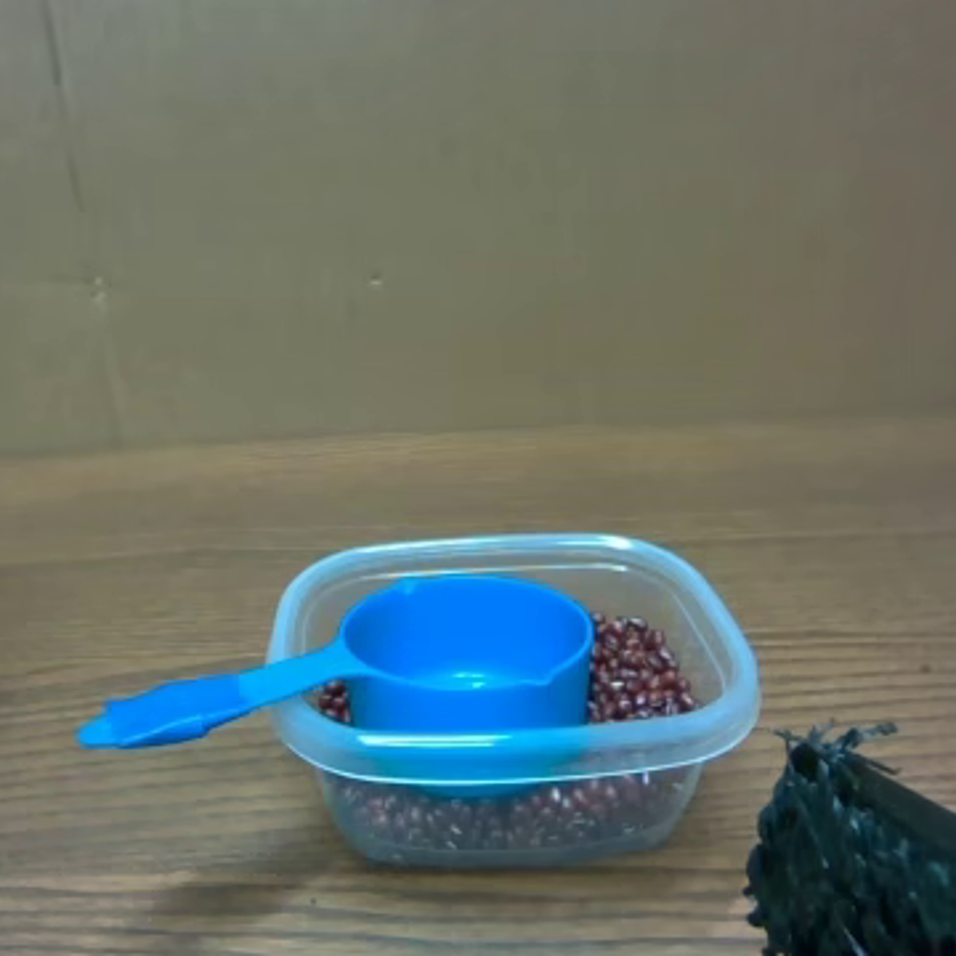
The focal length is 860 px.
Input: How far from the tips of my gripper is the small blue scoop? Answer in cm.
Output: 25.0
